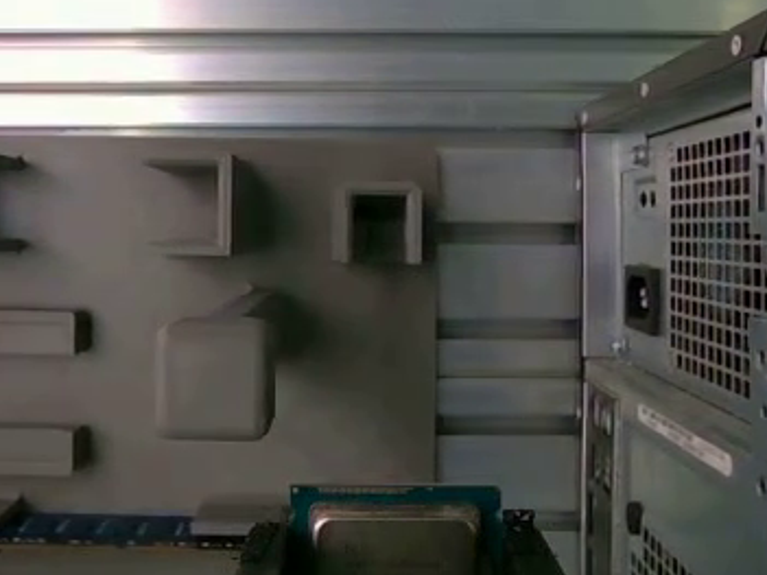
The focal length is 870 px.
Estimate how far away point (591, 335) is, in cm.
34.8
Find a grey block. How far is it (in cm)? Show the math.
Position in the image: (217, 359)
Edge pixels: (215, 311), (215, 438)
Size in pixels = 438 - 311 = 127 px
Actual size ≈ 3.1 cm
Distance = focal length * actual size / size in pixels = 870 * 3.1 / 127 = 21.2 cm
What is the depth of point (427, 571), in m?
0.147
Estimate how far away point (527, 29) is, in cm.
36.1
